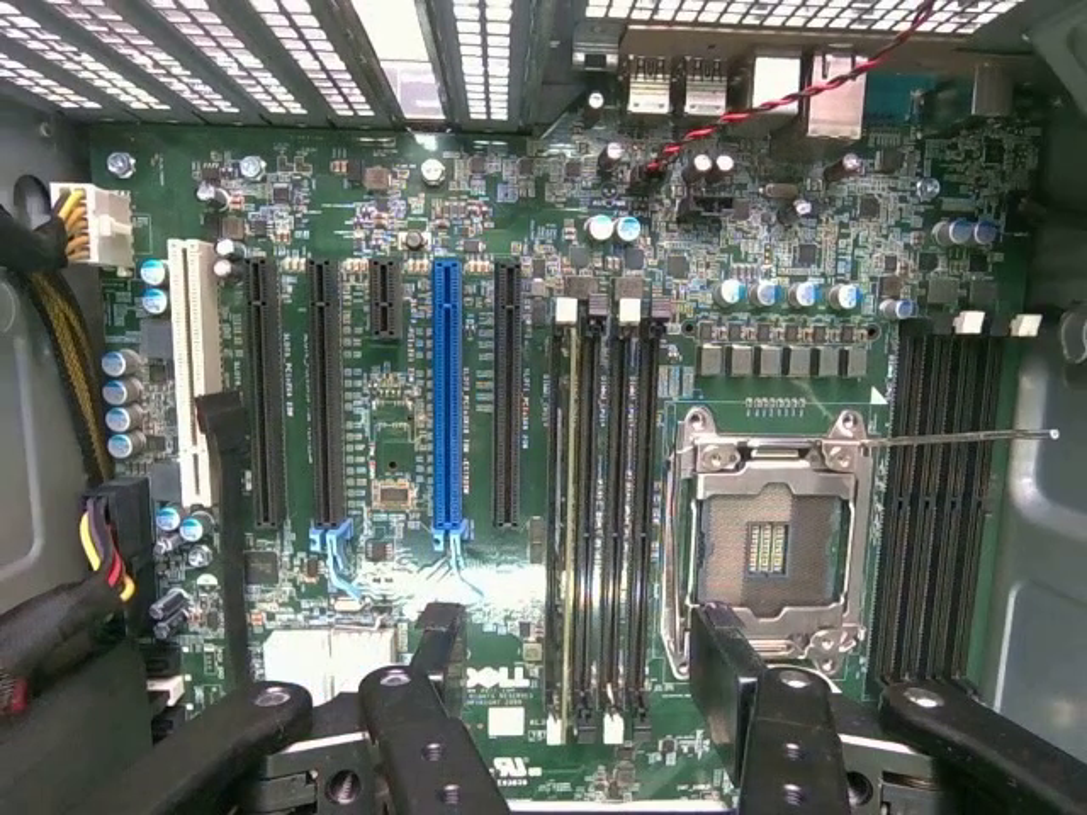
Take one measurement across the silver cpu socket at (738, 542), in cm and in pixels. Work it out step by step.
True size ≈ 7.7 cm
Opposite edges: (662, 541), (864, 546)
Size in the image = √((864 - 662)² + (546 - 541)²) = 202 px
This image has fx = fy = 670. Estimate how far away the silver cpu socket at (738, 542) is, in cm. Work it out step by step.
Depth = focal length × true size / size in the image = 670 × 7.7 / 202 = 25.5 cm
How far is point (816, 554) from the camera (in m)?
0.25
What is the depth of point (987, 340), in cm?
23.9
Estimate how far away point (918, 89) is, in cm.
22.2
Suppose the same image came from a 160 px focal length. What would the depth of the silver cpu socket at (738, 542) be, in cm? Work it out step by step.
Depth = focal length × true size / size in the image = 160 × 7.7 / 202 = 6.1 cm
